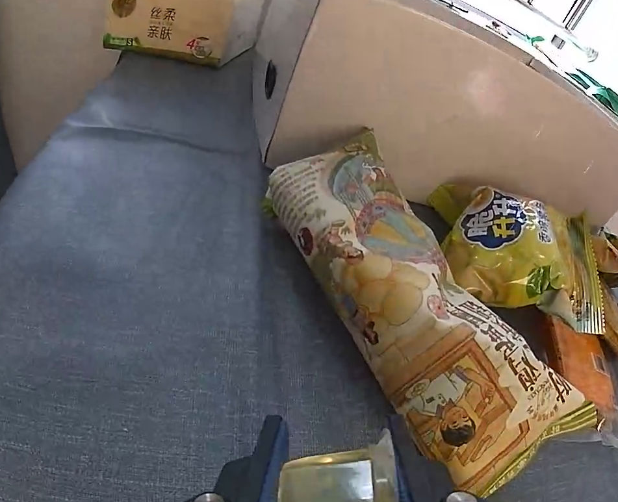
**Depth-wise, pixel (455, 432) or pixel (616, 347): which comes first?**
Pixel (455, 432)

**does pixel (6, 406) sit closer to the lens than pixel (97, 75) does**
Yes

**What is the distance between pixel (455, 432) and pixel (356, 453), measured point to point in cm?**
4.3 cm

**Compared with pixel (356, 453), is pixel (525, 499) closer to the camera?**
No

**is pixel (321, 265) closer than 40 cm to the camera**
Yes

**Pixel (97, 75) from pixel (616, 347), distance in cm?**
61.3 cm

